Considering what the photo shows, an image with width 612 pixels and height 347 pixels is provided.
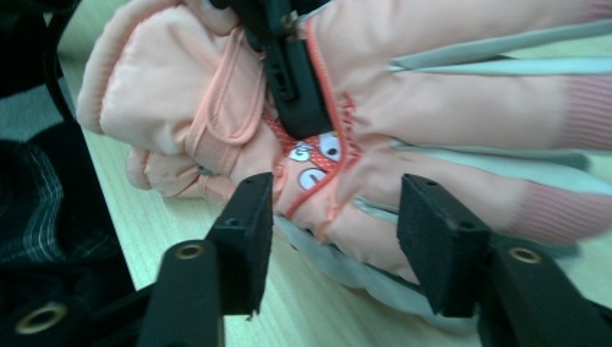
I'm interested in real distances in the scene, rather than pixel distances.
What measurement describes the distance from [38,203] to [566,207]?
32.2 cm

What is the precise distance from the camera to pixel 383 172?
0.112 metres

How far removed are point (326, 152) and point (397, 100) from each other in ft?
0.129

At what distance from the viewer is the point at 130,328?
6.3 cm

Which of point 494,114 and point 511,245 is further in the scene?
point 494,114

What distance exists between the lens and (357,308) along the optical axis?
140 millimetres

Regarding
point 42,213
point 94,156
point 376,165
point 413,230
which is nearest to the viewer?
point 413,230

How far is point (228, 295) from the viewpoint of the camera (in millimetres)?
74

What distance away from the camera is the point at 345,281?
0.471 ft

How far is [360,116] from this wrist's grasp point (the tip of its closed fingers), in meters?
0.037

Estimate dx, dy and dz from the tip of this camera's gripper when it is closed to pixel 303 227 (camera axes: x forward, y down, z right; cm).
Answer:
(3.4, 1.7, -0.9)

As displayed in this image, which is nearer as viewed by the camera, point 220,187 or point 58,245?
point 220,187

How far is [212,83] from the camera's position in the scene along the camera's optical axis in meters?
0.145

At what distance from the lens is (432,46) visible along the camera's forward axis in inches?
4.21

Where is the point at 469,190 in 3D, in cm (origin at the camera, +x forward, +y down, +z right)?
(9.1, 0.5, 4.8)

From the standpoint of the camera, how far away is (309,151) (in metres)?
0.146

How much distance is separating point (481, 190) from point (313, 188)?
2.73 inches

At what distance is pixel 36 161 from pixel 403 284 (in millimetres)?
287

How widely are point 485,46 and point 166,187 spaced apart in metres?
0.157

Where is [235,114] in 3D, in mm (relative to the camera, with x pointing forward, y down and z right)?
(149, -28, -33)

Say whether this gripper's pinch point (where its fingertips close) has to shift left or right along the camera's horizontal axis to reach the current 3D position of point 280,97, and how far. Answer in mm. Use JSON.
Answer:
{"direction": "left", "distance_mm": 20}

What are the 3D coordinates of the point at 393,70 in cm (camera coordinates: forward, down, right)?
(12.0, -4.0, 3.4)

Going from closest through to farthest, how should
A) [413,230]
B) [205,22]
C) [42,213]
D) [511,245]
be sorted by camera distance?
[511,245]
[413,230]
[205,22]
[42,213]

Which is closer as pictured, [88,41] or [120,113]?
[120,113]

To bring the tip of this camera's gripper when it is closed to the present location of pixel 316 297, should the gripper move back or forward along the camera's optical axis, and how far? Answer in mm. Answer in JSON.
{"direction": "forward", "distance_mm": 32}

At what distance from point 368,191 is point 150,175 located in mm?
113

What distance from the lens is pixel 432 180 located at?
0.097 metres
